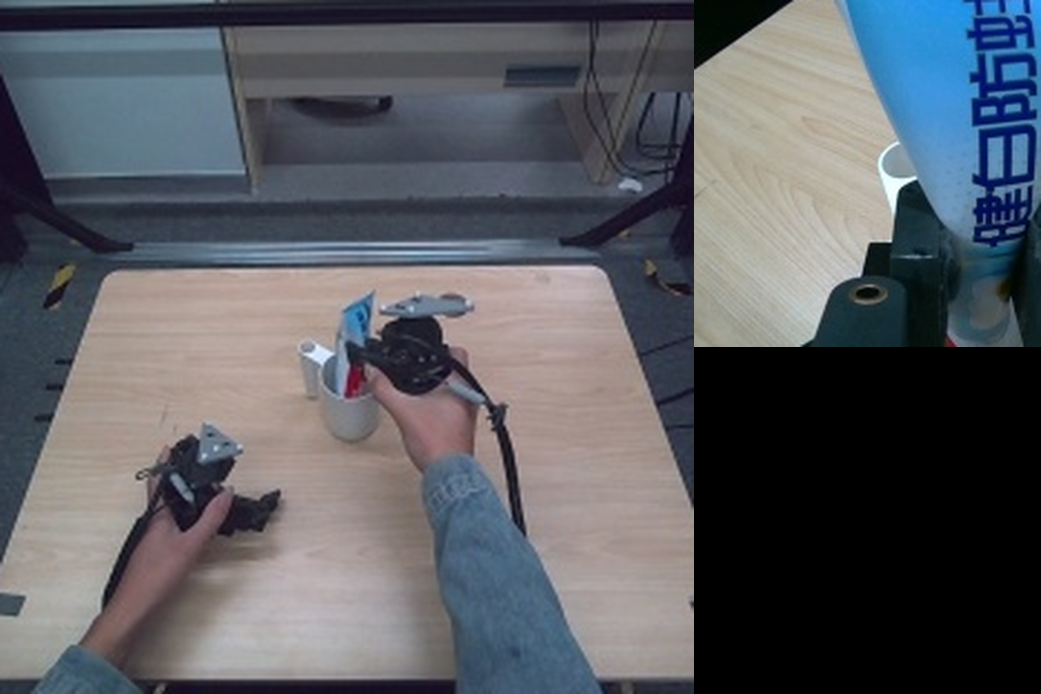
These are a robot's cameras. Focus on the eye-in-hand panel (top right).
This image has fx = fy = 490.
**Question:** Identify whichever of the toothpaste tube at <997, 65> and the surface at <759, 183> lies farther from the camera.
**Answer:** The surface at <759, 183> is farther.

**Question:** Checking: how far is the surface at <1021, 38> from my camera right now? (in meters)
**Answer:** Its depth is about 0.064 m.

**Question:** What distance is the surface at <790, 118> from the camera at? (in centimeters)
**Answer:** Estimated at 38.8 cm.

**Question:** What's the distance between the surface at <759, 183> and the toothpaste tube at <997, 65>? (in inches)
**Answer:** About 11.7 in.

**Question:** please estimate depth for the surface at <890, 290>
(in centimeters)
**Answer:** Estimated at 7.1 cm.

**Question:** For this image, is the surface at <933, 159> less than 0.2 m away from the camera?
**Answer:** Yes

